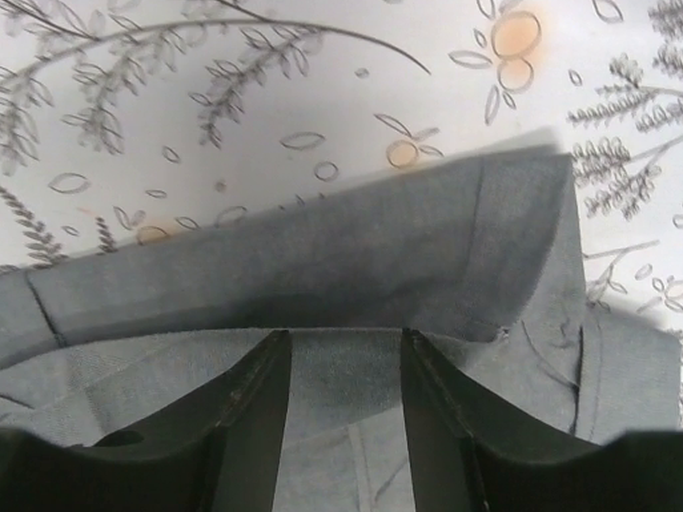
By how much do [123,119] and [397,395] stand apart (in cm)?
12.3

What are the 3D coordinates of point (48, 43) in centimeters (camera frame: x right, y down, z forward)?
(-7.2, -5.2, 13.0)

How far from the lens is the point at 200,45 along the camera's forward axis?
133 mm

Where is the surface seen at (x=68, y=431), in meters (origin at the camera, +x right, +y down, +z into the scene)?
(-0.094, 0.061, 0.178)

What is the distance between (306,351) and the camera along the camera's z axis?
169mm

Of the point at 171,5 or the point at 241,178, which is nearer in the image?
the point at 171,5

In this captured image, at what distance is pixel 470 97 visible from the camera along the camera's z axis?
0.474ft

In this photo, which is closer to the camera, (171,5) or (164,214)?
(171,5)

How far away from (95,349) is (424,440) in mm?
114

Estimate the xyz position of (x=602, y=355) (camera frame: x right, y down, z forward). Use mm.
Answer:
(93, 36, 183)

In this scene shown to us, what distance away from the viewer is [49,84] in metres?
0.135

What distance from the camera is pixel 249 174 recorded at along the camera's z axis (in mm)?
151

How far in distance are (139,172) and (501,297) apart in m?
0.116

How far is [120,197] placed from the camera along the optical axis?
0.496ft

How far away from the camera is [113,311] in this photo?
16.3cm

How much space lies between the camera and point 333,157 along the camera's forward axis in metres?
0.150

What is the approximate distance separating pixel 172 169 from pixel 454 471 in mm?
113

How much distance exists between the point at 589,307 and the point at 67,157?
0.173 meters

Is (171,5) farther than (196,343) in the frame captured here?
No

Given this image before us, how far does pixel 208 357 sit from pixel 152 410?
0.030m

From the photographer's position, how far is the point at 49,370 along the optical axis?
0.168 meters
